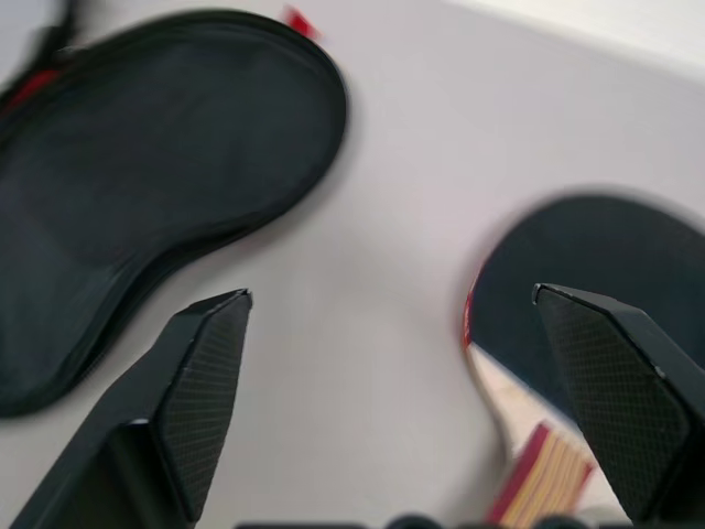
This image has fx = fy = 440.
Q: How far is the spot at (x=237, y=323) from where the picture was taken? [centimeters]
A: 9.6
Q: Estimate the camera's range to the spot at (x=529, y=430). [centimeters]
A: 18.2
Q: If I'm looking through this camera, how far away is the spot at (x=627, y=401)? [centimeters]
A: 7.1
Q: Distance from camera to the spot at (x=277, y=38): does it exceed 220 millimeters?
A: Yes.
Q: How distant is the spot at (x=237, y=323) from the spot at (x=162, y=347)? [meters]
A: 0.025
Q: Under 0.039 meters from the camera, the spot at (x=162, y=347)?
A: No.
